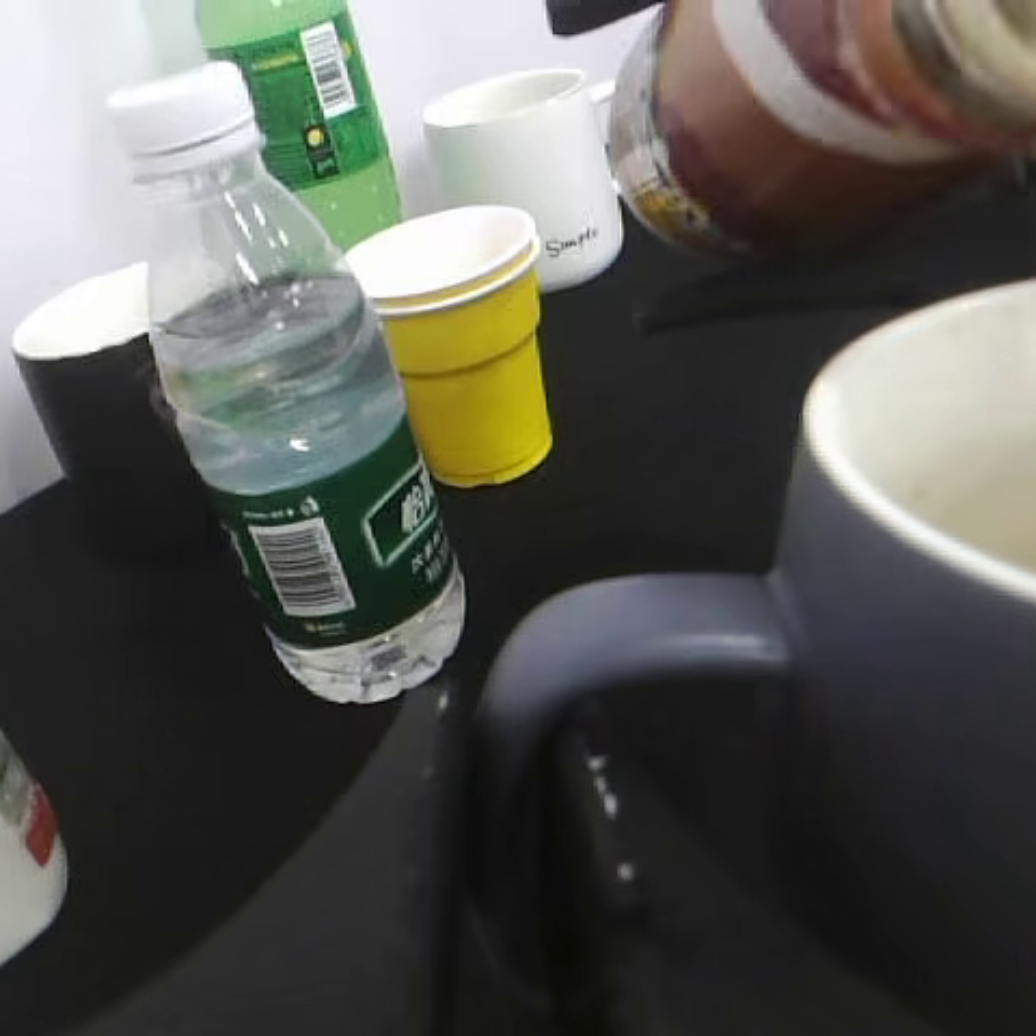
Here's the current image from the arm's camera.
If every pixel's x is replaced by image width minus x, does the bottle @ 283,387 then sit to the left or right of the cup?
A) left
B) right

B

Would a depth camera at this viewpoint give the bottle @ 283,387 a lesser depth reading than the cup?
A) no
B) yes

B

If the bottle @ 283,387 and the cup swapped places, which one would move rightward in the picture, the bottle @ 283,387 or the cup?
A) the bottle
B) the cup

A

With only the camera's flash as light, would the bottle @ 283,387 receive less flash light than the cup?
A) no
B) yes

A

